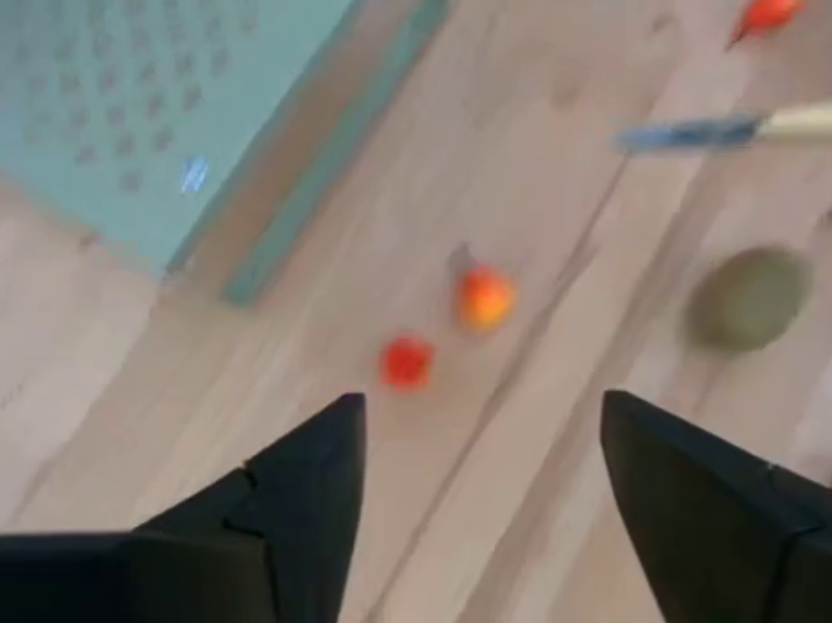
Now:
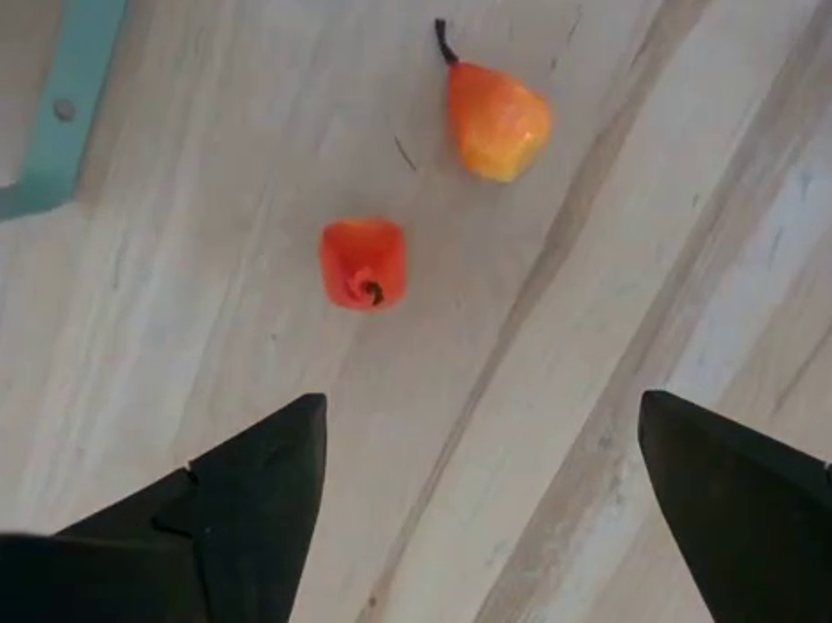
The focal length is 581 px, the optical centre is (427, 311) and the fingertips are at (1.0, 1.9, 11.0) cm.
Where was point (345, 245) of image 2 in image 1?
[402, 349]
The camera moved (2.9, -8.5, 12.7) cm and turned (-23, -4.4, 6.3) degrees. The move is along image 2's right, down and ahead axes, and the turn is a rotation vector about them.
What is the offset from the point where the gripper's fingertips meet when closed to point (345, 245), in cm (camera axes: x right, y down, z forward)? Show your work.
Match in image 1: (402, 349)
Lens distortion: small
With the camera's turn undone = (402, 349) rotated by (23, 4.4, -6.3) degrees = (438, 109)
Shift in y = 109 - 245 = -136 px
Pixels from centre = 109 - 311 = -202 px
Depth = (focal length * move down - pixels from centre * move ahead) / shift = (581 * (-8.5) - (-202) * 12.7) / (-136) = (-4938.5 - (-2565.4)) / (-136) = -2373.1 / (-136) = 17.4 cm
Right of the camera = (x - centre x) * depth / focal length = (345 - 427) * 17.4 / 581 = -2.5 cm
Down from the camera = (y - centre y) * depth / focal length = (245 - 311) * 17.4 / 581 = -2.0 cm
From the fingertips = (right, down, depth) - fingertips = (-2.5, -2.0, 17.4) - (1.0, 1.9, 11.0) = (-3.5, -3.9, 6.4) cm
If I closed now, would that point be between the fingertips? no
